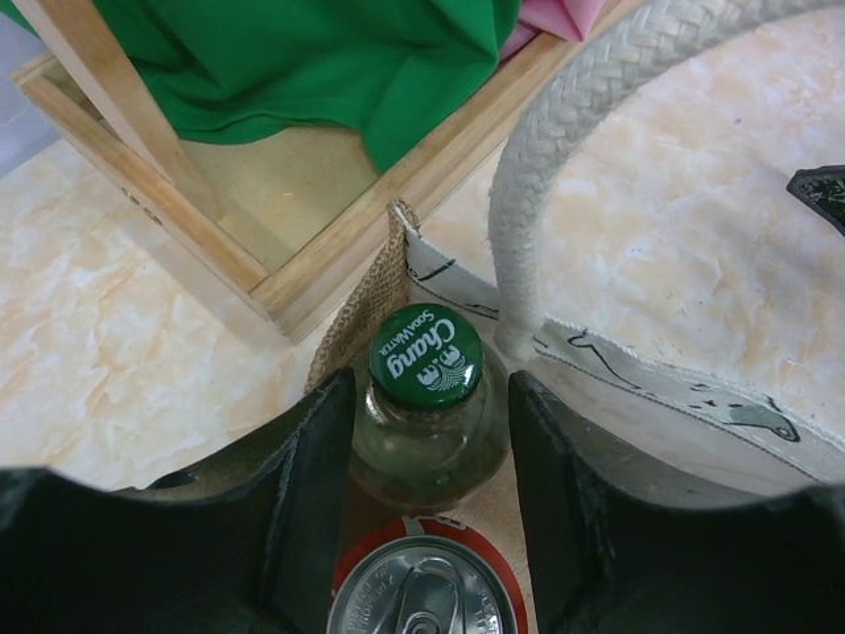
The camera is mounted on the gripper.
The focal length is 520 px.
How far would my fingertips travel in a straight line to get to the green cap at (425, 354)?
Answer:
That's about 3.0 cm.
